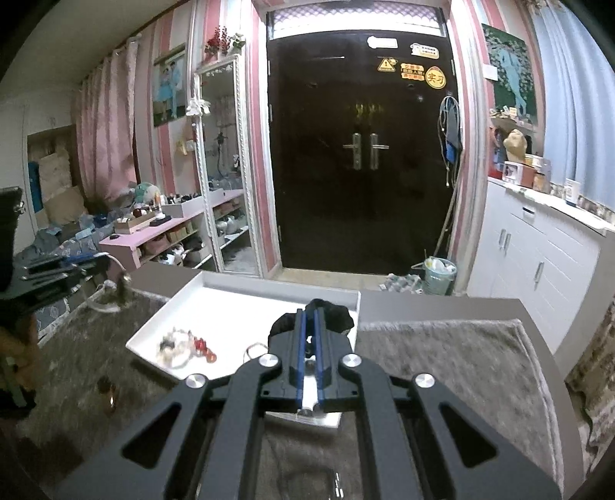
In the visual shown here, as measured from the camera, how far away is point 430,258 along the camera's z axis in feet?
5.325

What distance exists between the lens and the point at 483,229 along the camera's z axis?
122.5 centimetres

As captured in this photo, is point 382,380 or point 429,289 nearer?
point 382,380

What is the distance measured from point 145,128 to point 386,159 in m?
2.095

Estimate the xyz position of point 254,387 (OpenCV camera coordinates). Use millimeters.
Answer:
(-17, 42, 63)

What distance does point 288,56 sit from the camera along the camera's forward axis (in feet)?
4.497

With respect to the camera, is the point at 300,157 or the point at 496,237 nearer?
the point at 496,237

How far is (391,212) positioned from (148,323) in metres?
1.718

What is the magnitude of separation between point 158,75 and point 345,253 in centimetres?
232.6

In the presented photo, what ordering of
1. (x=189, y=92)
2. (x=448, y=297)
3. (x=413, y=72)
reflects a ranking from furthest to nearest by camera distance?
(x=189, y=92) → (x=413, y=72) → (x=448, y=297)

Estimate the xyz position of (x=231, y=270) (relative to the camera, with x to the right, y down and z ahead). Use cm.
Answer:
(-67.8, 16.2, 201.3)

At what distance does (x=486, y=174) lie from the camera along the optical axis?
1131mm

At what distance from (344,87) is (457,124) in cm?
87.0

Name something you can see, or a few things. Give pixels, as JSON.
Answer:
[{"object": "brown pendant", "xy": [105, 389]}]

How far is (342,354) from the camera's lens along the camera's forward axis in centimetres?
8.6

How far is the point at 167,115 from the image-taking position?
1.455m

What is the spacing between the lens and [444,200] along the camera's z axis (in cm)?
155.8

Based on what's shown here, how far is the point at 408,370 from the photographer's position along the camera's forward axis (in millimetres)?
277
